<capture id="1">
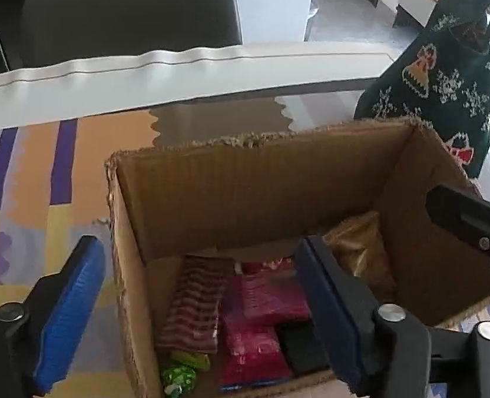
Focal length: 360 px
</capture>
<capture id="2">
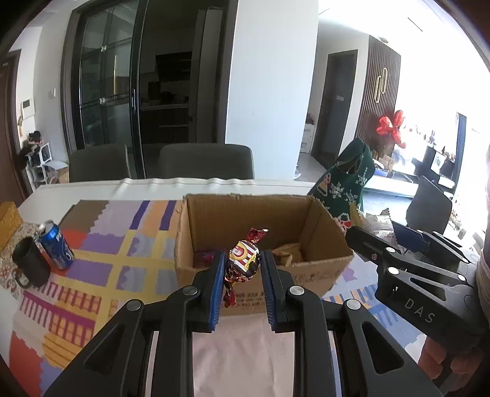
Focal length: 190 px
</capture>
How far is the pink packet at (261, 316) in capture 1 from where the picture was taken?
Roughly 27.6 centimeters.
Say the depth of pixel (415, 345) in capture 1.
Roughly 7.5 centimeters.
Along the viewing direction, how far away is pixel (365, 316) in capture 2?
Roughly 5.4 centimeters.
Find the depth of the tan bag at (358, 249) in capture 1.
Roughly 30.6 centimeters.
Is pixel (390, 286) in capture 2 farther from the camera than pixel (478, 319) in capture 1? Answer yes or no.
No.
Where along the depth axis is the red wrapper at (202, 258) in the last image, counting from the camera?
Roughly 36.3 centimeters.
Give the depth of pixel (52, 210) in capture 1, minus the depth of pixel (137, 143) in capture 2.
-100.2 centimeters.
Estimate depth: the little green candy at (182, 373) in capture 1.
Roughly 26.0 centimeters.
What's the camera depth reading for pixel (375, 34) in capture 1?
Roughly 219.8 centimeters.
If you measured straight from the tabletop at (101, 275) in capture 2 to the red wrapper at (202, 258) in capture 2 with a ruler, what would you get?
Roughly 23.5 centimeters.
